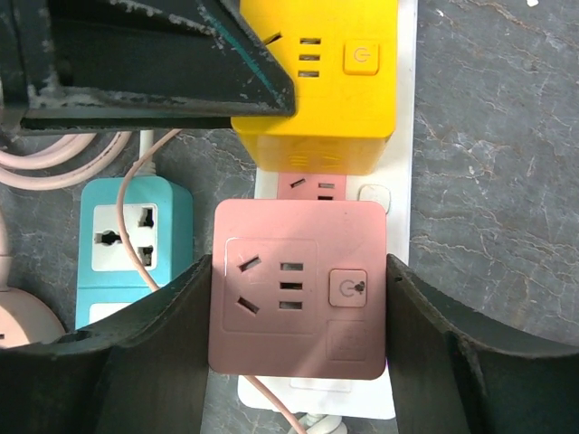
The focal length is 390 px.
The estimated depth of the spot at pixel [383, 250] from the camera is 12.9 cm.
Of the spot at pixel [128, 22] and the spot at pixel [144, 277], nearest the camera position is the spot at pixel [128, 22].
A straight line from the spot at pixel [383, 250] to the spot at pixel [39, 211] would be 21.0 cm long.
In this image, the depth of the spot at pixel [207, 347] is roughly 12.7 cm.
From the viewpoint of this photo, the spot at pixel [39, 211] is 23.7 cm away.
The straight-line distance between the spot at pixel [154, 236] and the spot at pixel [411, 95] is 15.1 cm.
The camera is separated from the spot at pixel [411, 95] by 20.4 cm.
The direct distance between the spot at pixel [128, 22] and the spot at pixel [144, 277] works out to 11.2 cm.
